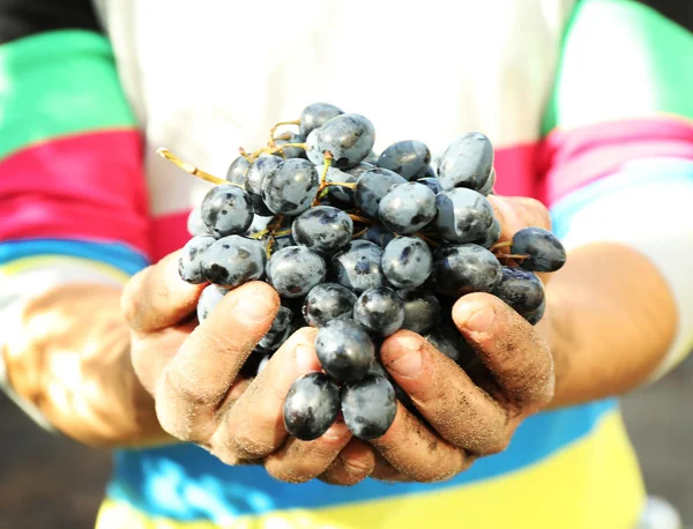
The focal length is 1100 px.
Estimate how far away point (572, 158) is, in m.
0.668
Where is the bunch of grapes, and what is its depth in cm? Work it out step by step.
Location: (360, 255)
Opposite edges: (187, 245), (558, 266)
Span in the image = sqrt((558 - 187)^2 + (266 - 245)^2) = 372 px
Actual span: about 15.4 cm
Distance from the camera = focal length * actual span / span in the image = 1100 * 15.4 / 372 = 45.5 cm
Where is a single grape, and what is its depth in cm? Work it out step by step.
Location: (464, 270)
Opposite edges: (432, 272), (500, 269)
Span in the image = sqrt((500 - 432)^2 + (272 - 269)^2) = 68 px
Actual span: about 2.8 cm
Distance from the camera = focal length * actual span / span in the image = 1100 * 2.8 / 68 = 45.3 cm
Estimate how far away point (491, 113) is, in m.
0.664
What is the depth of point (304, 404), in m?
0.441
